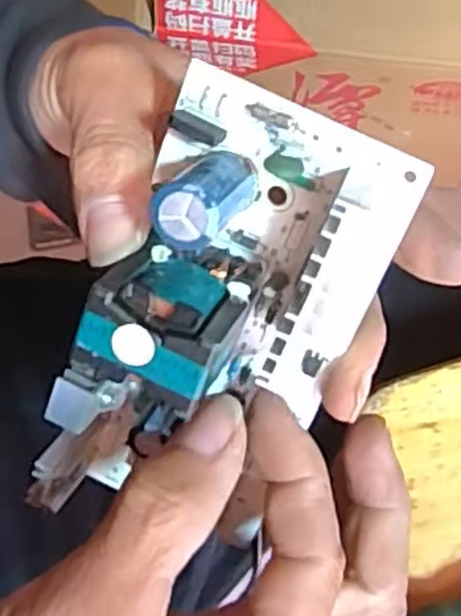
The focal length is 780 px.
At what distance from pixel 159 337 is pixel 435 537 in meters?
0.136

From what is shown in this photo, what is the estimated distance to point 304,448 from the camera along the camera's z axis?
22.1 centimetres

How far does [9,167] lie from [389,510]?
0.178m

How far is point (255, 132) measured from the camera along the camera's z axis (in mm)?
211

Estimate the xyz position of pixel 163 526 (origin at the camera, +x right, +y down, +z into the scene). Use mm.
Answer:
(-16, 52, 198)

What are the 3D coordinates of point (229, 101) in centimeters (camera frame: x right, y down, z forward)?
(0.0, -5.7, 21.0)

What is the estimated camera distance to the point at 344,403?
0.751 feet

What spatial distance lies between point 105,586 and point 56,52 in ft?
0.522

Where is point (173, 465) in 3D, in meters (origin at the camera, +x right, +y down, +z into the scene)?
(-0.014, 0.040, 0.207)

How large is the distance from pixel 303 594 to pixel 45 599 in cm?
6.2

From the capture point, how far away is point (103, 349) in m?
0.207

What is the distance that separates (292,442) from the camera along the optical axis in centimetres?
22.2

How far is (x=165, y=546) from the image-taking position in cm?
19.7

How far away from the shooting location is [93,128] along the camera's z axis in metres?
0.222

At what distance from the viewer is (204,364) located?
0.654ft

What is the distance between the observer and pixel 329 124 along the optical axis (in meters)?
0.204

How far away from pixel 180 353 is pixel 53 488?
0.080m
